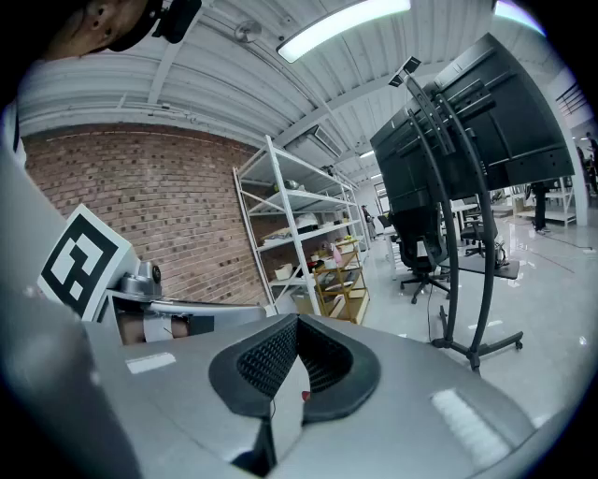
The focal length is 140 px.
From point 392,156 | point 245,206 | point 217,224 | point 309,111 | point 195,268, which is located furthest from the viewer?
point 309,111

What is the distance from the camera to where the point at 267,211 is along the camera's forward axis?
170.6 centimetres

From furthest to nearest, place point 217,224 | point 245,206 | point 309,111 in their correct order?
point 309,111 → point 245,206 → point 217,224

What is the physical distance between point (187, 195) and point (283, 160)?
98.5cm

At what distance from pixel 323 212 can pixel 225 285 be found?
98.71 inches

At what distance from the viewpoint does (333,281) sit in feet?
4.758

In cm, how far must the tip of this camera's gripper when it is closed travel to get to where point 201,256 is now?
126.6

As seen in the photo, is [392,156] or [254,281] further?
[254,281]

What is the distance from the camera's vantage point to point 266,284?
57.47 inches

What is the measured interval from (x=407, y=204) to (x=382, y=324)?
42.26 inches

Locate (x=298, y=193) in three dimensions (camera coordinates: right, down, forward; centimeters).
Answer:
(-0.7, -46.1, 128.8)

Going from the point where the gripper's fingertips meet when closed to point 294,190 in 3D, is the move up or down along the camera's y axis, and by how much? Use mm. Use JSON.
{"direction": "up", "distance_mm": 528}

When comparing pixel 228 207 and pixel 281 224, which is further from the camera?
pixel 281 224

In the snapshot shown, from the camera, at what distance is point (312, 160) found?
9.038 feet

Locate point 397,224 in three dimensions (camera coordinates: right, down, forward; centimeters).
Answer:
(100.1, -18.3, 126.2)

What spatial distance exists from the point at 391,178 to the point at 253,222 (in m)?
1.405

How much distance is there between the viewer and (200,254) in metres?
1.057

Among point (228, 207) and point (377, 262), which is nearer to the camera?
point (228, 207)

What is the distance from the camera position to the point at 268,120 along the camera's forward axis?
174.9 centimetres

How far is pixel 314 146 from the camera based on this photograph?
227.1 cm

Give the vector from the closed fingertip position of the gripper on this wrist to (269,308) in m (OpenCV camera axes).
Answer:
(-0.328, 0.693, 1.380)

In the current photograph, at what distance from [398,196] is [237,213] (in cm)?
148.6

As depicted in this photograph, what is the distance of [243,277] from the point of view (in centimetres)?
134.1

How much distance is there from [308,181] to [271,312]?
193.8cm

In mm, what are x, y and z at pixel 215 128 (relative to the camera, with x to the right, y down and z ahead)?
(-993, -1342, 1254)

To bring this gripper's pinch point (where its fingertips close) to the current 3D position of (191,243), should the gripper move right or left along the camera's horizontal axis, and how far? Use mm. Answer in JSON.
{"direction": "left", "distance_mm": 896}

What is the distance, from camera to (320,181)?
2239 mm
